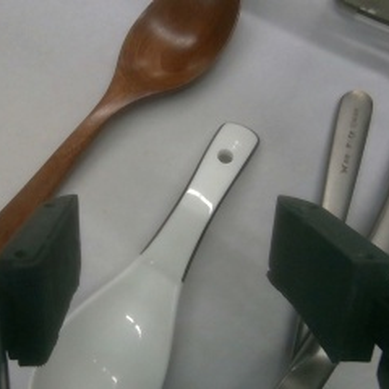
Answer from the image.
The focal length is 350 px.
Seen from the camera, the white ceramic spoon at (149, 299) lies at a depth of 125 millimetres.
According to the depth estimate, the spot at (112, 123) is 155 millimetres from the camera.
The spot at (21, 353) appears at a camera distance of 66 millimetres.
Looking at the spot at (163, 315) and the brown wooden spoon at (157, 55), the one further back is the brown wooden spoon at (157, 55).
